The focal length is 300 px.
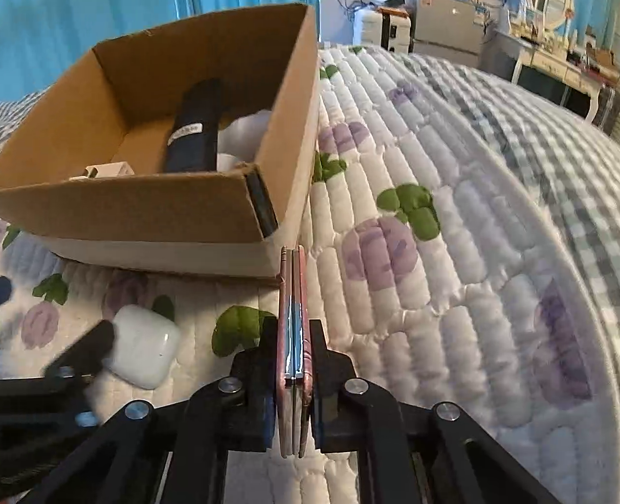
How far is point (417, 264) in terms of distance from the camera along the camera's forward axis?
0.534ft

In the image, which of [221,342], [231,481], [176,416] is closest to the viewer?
[176,416]

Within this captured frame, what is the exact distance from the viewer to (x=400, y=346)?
0.460ft

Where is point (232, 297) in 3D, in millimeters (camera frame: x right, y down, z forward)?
(-49, 29, 184)

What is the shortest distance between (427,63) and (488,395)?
414 mm

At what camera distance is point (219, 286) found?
7.36 inches

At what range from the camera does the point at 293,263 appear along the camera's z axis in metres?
0.112

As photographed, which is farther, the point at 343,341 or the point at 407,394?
the point at 343,341

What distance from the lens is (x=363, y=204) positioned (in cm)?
19.7

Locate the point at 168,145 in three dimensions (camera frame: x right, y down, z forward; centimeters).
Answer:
(-9.8, -7.5, 18.5)

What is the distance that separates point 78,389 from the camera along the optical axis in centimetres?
9.1

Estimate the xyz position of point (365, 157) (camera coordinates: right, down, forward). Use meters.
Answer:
(0.044, -0.073, 0.224)

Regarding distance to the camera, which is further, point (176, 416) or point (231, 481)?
point (231, 481)

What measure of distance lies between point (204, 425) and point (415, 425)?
0.051 meters

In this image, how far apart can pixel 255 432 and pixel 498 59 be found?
209.9 cm

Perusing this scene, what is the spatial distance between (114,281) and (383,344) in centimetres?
18.8

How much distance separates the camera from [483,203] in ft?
0.545

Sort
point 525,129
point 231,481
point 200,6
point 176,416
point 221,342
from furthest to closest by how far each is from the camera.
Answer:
point 200,6 > point 525,129 > point 221,342 > point 231,481 > point 176,416

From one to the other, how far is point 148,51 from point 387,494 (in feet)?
1.045

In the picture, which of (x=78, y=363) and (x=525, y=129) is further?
(x=525, y=129)

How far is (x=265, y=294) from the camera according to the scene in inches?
7.17

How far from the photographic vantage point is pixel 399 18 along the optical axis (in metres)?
1.120

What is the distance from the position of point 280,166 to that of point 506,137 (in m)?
0.207
